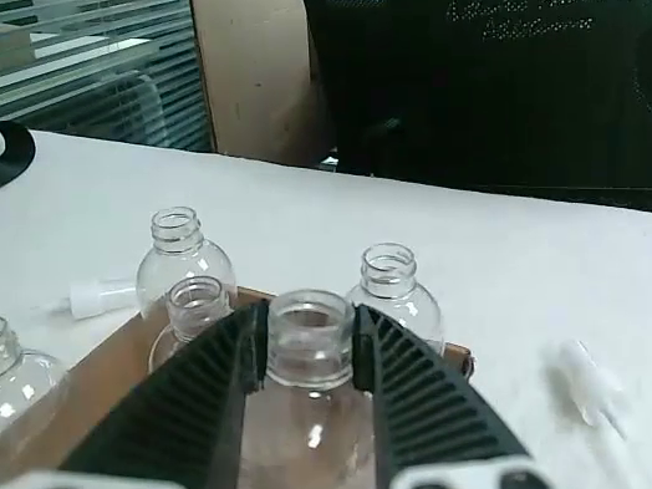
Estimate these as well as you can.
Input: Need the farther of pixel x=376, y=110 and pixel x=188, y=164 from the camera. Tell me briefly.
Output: The farther one is pixel x=376, y=110.
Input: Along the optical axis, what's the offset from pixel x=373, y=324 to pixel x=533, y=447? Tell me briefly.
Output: by 5.0 inches
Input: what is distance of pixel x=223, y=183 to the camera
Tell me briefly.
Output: 18.5 inches.
